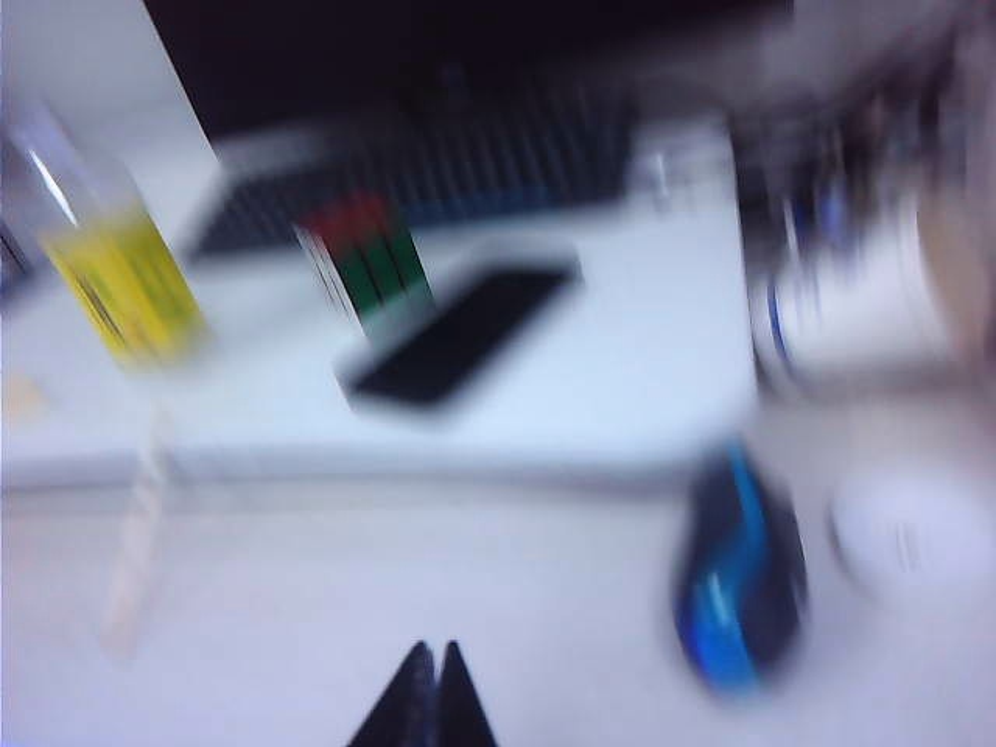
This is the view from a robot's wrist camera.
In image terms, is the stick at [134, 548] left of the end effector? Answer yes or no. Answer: Yes.
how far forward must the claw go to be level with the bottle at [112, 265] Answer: The bottle at [112, 265]: 34.4 cm.
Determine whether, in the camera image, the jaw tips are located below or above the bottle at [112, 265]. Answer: In the camera image, the jaw tips are below the bottle at [112, 265].
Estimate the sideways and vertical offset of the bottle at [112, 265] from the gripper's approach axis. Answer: Shift 24.3 cm to the left and 9.3 cm down.
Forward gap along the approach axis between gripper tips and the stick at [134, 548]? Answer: Approximately 26.2 cm.
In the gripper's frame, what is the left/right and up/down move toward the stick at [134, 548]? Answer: The in-plane displacement from the gripper axis to the stick at [134, 548] amounts to 23.5 cm to the left and 25.3 cm down.
